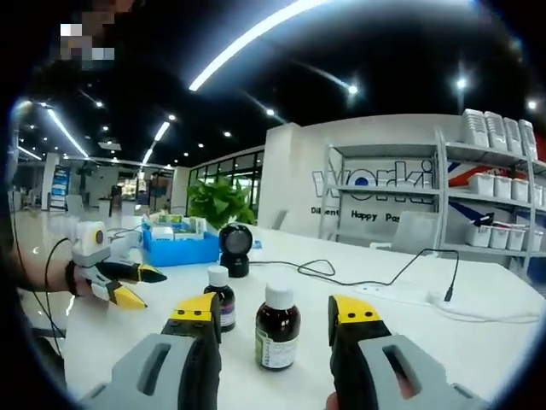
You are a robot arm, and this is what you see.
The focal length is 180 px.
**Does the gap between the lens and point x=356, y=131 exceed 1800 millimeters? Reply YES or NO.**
YES

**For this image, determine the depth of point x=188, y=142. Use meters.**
4.795 meters

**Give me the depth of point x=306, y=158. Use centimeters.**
320.7 centimeters

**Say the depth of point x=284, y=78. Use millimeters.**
2142 millimeters

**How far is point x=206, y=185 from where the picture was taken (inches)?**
32.1 inches

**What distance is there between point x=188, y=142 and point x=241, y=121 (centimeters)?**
228.0 centimeters

